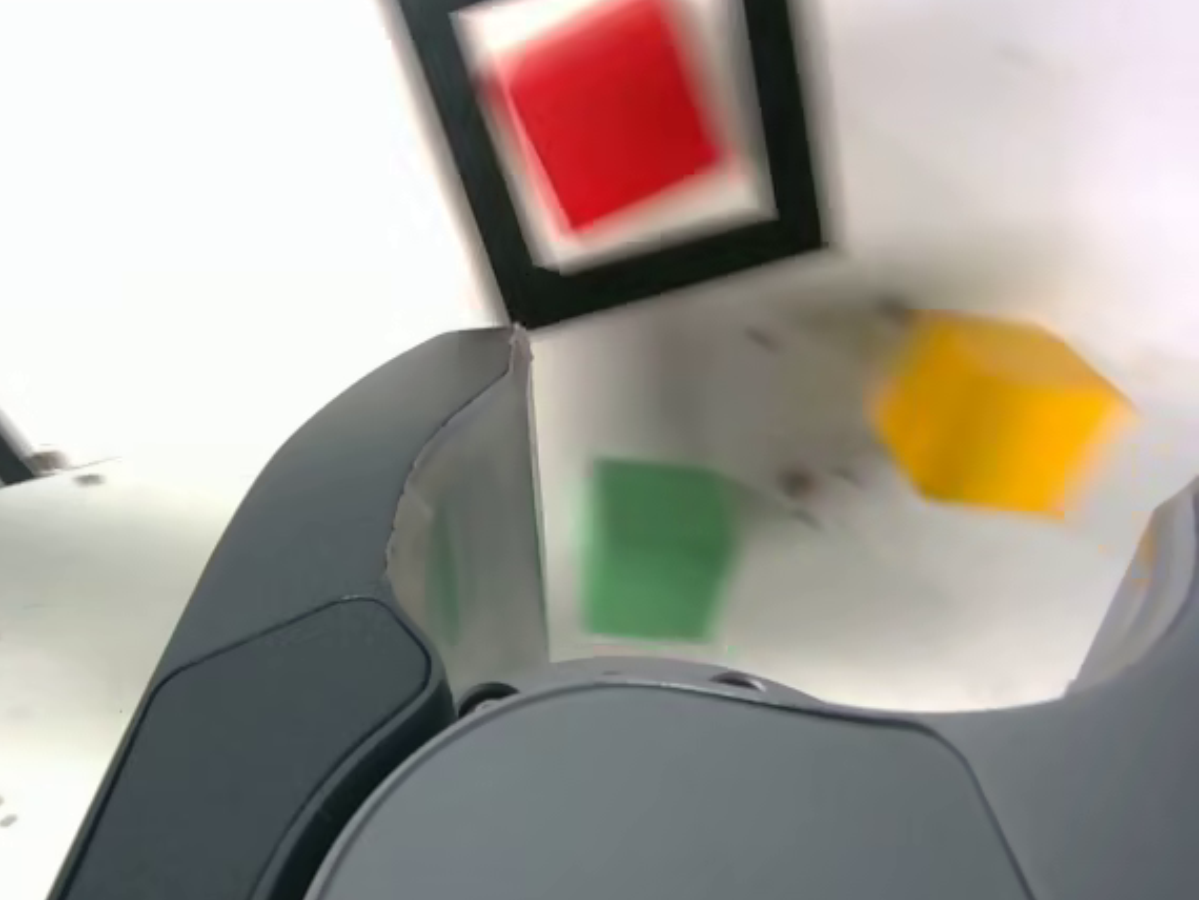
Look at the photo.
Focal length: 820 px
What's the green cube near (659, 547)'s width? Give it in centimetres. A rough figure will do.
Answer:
4 centimetres.
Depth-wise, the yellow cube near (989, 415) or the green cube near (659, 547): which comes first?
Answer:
The yellow cube.
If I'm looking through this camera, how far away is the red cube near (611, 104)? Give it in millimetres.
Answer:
172 millimetres.
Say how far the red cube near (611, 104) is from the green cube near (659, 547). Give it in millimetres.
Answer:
132 millimetres.
